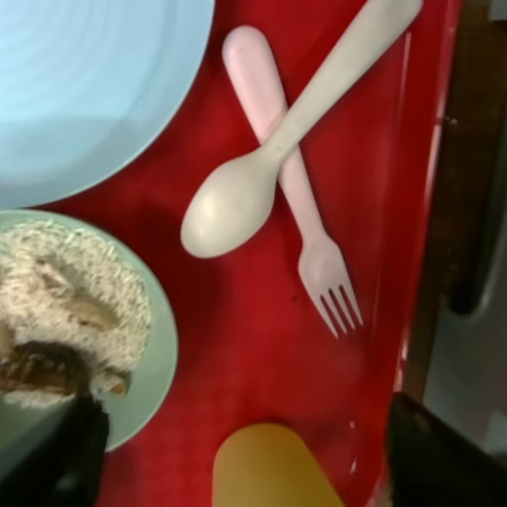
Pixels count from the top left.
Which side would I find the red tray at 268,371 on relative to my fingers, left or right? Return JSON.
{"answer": "right"}
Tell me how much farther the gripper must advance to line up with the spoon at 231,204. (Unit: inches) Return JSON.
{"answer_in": 5}
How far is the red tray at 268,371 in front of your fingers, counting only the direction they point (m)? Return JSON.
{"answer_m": 0.13}
